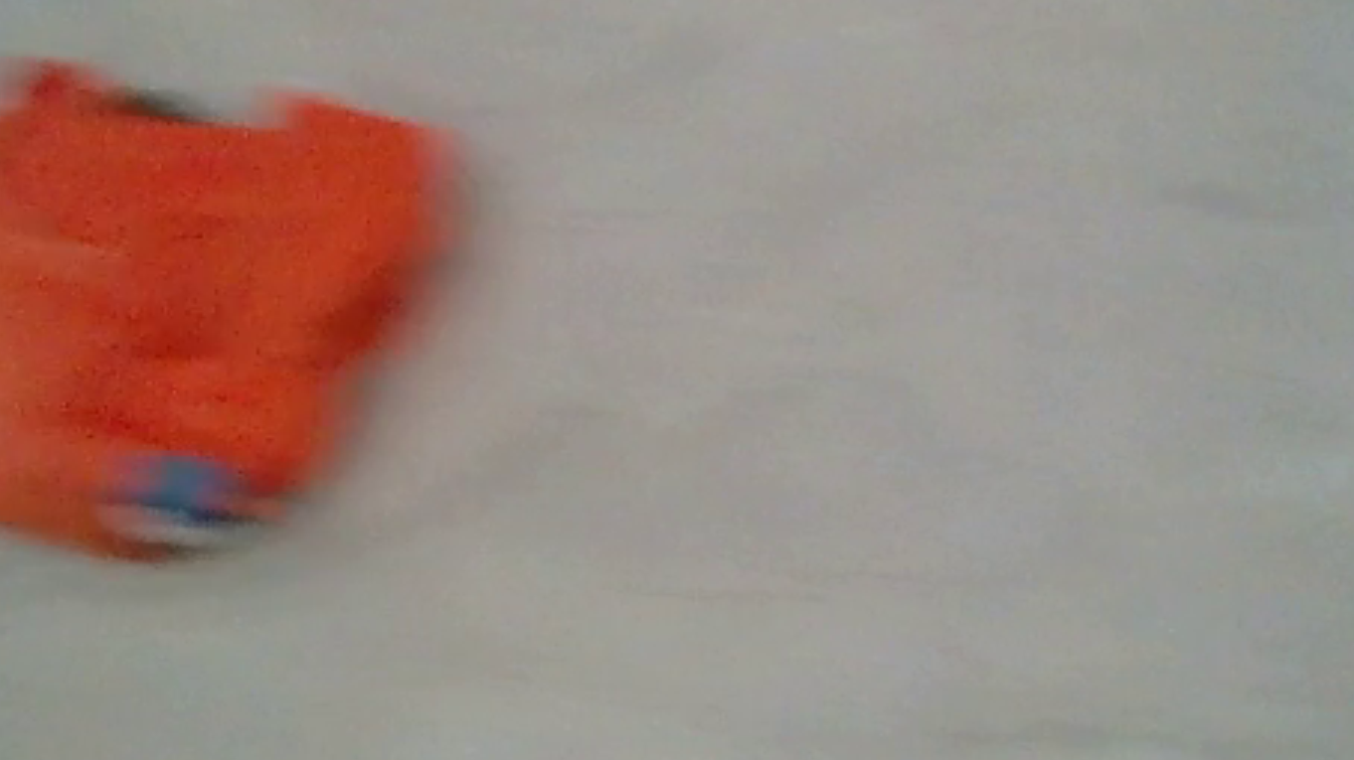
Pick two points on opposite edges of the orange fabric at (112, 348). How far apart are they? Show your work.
Actual span: about 14.9 cm
Edges: (55, 536), (181, 123)
Apparent span = sqrt((181 - 55)^2 + (536 - 123)^2) = 432 px
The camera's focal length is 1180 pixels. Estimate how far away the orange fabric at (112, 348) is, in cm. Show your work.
Distance = focal length * actual span / apparent span = 1180 * 14.9 / 432 = 40.7 cm
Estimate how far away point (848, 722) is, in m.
0.305
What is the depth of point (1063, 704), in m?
0.291
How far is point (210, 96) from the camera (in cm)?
47.3
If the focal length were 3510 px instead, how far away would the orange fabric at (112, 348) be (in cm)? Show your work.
Distance = focal length * actual span / apparent span = 3510 * 14.9 / 432 = 121.1 cm
